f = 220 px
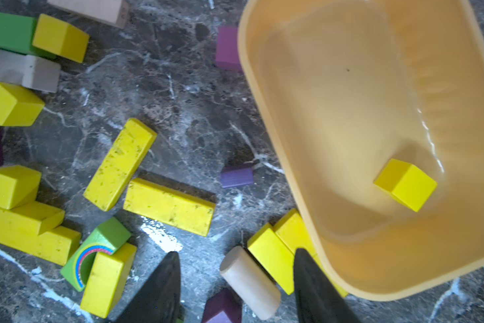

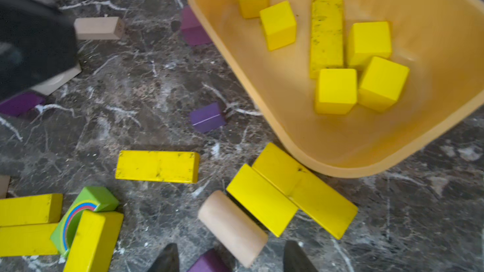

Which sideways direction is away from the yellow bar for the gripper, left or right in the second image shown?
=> right
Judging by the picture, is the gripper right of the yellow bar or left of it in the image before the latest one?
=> right
